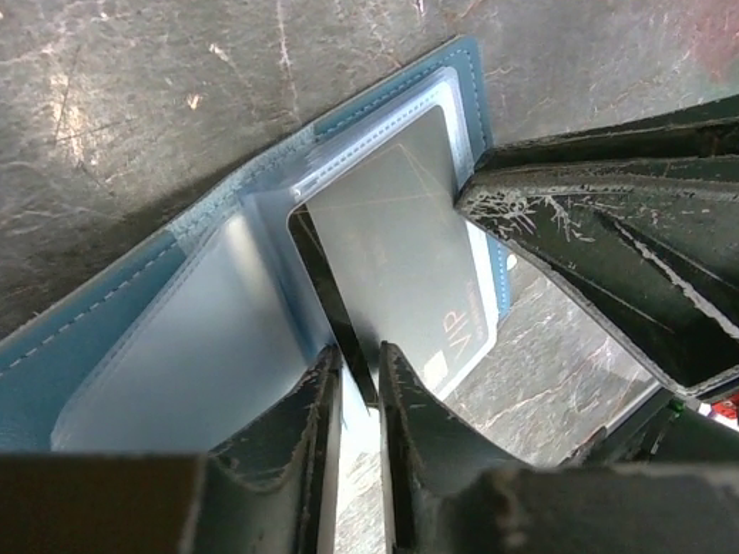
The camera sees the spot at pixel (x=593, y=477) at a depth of 3 cm.
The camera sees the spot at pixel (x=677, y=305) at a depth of 15 cm.
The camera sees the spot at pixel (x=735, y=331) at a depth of 13 cm.
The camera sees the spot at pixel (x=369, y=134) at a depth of 13 cm.
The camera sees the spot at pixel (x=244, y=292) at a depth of 12 cm.
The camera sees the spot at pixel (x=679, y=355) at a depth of 15 cm.
